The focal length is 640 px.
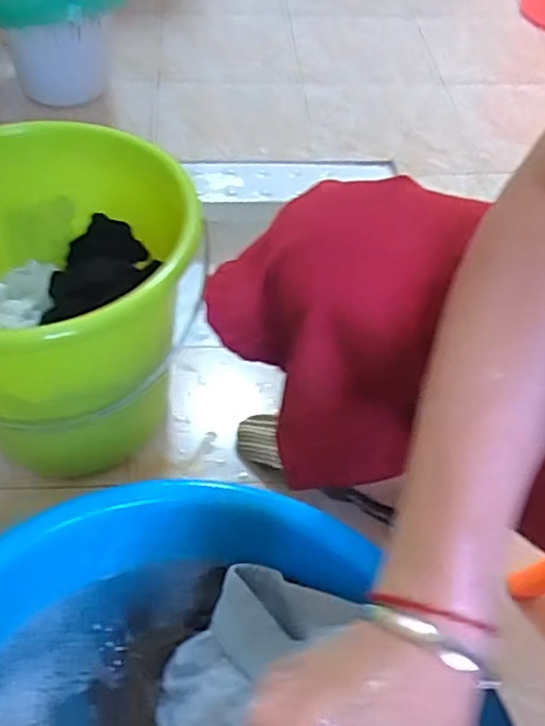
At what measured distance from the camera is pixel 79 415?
0.626 meters

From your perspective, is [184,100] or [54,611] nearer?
[54,611]

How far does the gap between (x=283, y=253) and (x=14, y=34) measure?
0.944 metres

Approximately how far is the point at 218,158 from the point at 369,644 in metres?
1.038

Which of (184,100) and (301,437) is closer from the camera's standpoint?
(301,437)

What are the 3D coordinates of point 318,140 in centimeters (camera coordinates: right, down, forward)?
(8.8, -43.0, 122.9)

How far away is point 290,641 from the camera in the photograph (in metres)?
0.437

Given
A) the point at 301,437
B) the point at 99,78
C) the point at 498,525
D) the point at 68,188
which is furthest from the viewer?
the point at 99,78

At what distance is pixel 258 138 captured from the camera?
1189 millimetres

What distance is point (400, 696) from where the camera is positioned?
0.855 feet

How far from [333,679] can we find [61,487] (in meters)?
0.544

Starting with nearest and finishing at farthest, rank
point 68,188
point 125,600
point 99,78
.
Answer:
point 125,600 → point 68,188 → point 99,78

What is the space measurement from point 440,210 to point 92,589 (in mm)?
455

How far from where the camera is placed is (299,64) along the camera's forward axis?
1356 millimetres

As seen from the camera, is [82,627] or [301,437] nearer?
[301,437]

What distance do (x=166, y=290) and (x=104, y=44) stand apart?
804 millimetres

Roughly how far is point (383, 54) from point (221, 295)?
116.7 cm

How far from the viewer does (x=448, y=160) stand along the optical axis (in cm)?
118.8

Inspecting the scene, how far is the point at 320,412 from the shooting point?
44.0 centimetres

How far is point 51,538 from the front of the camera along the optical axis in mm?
553

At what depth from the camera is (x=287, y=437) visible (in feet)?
1.507

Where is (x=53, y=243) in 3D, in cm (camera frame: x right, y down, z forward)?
(-26.9, -14.8, 77.3)

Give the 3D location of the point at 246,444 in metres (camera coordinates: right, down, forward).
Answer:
(-0.032, 0.097, 0.778)
